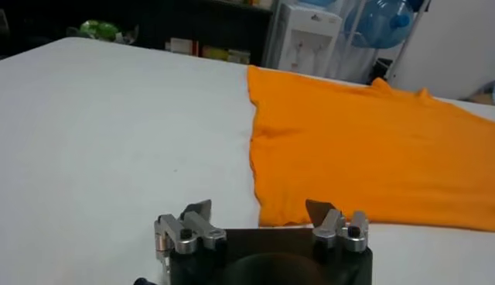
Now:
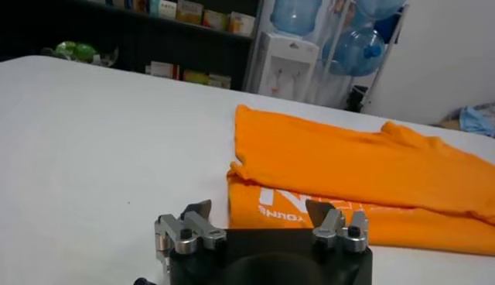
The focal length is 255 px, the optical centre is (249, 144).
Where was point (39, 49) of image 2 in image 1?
[64, 28]
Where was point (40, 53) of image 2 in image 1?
[66, 33]
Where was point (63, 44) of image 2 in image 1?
[87, 23]
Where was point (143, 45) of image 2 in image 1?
[162, 21]
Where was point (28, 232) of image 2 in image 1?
[99, 192]
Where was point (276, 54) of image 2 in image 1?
[297, 27]
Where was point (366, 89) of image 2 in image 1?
[390, 62]
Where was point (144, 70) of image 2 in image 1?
[164, 47]
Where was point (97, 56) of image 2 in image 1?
[119, 34]
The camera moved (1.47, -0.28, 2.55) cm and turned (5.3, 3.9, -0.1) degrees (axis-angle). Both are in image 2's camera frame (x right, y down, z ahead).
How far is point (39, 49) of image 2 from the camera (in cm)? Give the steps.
Match in image 1: (64, 28)
Lens distortion: small
With the camera's turn undone = (64, 28) rotated by (-5.3, -3.9, 0.1) degrees = (44, 50)
Disparity in x = 44 - 39 = 5 px, too small to triangulate
Depth by eye ≈ 148.0 cm
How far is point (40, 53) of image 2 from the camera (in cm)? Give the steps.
Match in image 1: (66, 33)
Lens distortion: small
With the camera's turn undone = (66, 33) rotated by (-5.3, -3.9, 0.1) degrees = (46, 55)
Disparity in x = 46 - 40 = 6 px, too small to triangulate
Depth by eye ≈ 144.5 cm
